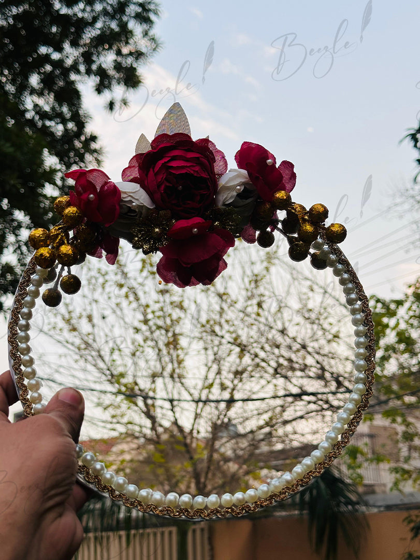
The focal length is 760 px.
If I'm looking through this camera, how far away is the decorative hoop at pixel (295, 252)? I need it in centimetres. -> 53.1 cm
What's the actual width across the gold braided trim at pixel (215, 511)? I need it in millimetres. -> 226 mm
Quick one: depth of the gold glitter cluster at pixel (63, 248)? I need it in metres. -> 0.497 m
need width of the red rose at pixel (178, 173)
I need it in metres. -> 0.058 m
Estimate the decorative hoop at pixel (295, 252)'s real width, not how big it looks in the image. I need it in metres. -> 0.246 m
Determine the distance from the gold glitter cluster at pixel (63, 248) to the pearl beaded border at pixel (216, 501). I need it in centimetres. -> 19.8 cm
